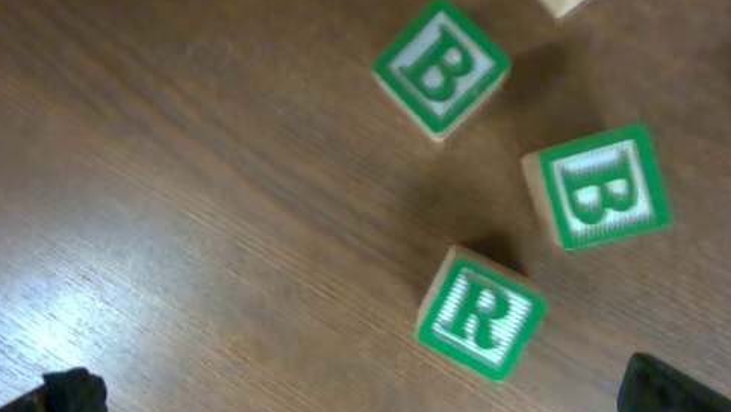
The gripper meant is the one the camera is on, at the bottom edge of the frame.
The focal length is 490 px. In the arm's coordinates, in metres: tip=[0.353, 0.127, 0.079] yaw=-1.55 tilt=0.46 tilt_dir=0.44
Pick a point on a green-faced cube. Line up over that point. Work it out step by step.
Green-faced cube: pixel (442, 68)
Spot straight below the gripper: (391, 300)
Gap right in the picture ≈ 0.018 m
Gap up in the picture ≈ 0.077 m
Picture right, in the arm's axes = (cos(yaw), sin(yaw)) = (cos(-1.55), sin(-1.55)) = (0.021, -1.000)
Picture up, in the arm's axes = (-sin(yaw), cos(yaw)) = (1.000, 0.021)
Move = gap right * picture right + gap up * picture up = 0.018 * (0.021, -1.000) + 0.077 * (1.000, 0.021) = (0.077, -0.016) m
New position = tip + move = (0.353, 0.127) + (0.077, -0.016) = (0.430, 0.111) m
Distance to move = sqrt(0.077^2 + (-0.016)^2) = 0.079 m
Lined up to begin with (within 0.02 m)? 0.079 >= 0.02, so no
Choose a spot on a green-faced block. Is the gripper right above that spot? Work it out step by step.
Green-faced block: pixel (594, 177)
Spot straight below the gripper: (391, 300)
Gap right in the picture ≈ 0.061 m
Gap up in the picture ≈ 0.045 m
Picture right, in the arm's axes = (cos(yaw), sin(yaw)) = (cos(-1.55), sin(-1.55)) = (0.021, -1.000)
Picture up, in the arm's axes = (-sin(yaw), cos(yaw)) = (1.000, 0.021)
Move = gap right * picture right + gap up * picture up = 0.061 * (0.021, -1.000) + 0.045 * (1.000, 0.021) = (0.046, -0.060) m
New position = tip + move = (0.353, 0.127) + (0.046, -0.060) = (0.399, 0.067) m
Distance to move = sqrt(0.046^2 + (-0.060)^2) = 0.076 m
Lined up (within 0.02 m)? 0.076 >= 0.02, so no
